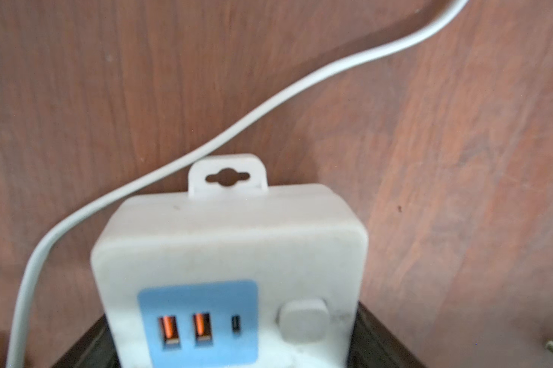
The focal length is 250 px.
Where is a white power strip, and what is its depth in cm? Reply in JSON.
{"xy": [229, 271], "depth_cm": 7.0}
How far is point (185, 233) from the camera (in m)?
0.068
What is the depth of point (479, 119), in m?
0.091
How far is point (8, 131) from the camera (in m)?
0.074
